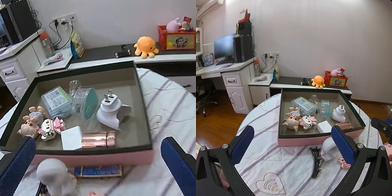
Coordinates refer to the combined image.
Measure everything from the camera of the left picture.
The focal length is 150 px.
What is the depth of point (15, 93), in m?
1.267
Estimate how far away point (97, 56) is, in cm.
124.9
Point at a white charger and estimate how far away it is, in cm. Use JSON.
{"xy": [71, 138], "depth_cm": 25.5}
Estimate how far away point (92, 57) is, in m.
1.262
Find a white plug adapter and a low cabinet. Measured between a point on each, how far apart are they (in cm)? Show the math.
White plug adapter: pixel (110, 111), depth ~ 25.6 cm
Low cabinet: pixel (173, 58), depth ~ 99.5 cm
Offset in the image plane ~ 62.8 cm
Depth offset = 99.5 - 25.6 = 73.9 cm
Total distance = sqrt(offset in the image plane**2 + depth offset**2) = sqrt(62.8**2 + 73.9**2) = 97.0 cm
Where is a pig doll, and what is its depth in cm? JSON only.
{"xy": [28, 122], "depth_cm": 29.1}
